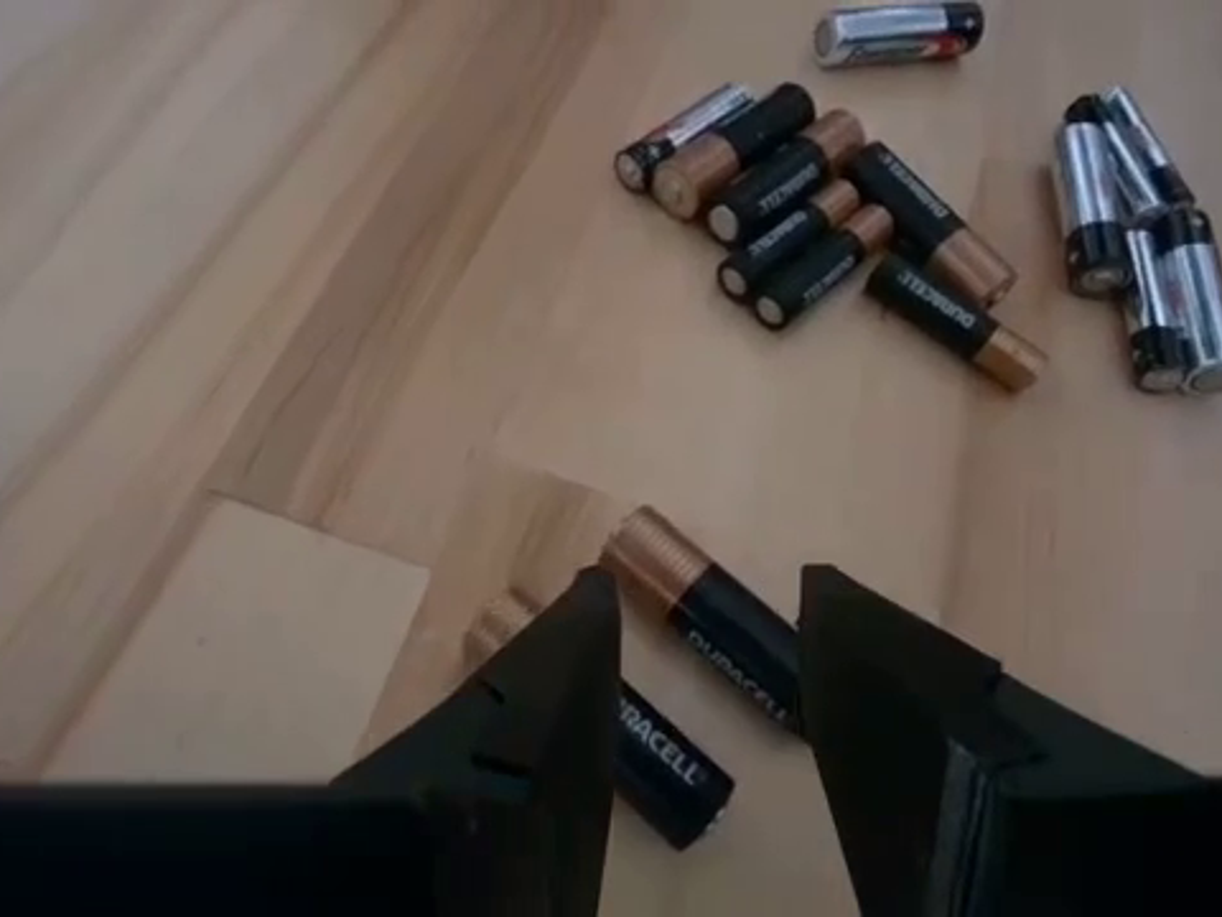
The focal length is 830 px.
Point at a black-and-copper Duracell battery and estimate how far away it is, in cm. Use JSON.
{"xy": [734, 632], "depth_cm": 14.0}
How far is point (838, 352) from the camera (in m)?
0.19
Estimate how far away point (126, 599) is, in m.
0.14
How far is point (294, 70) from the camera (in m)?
0.20
